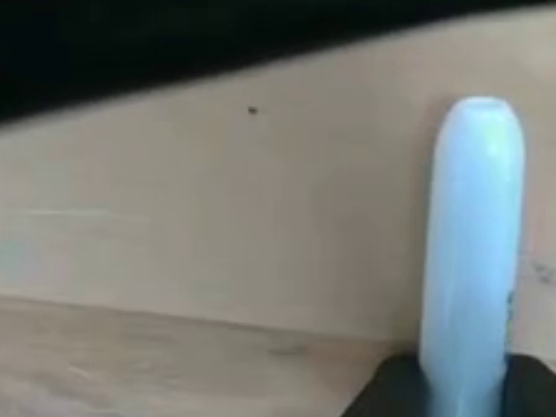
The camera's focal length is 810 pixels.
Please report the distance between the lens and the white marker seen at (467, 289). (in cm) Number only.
9.2
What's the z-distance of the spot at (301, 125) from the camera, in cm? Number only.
9.2
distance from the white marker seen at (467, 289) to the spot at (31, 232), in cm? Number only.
5.0
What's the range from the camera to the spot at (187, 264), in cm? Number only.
9.8
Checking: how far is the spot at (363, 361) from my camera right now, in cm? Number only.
10.5
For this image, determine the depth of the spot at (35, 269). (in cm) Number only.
9.6
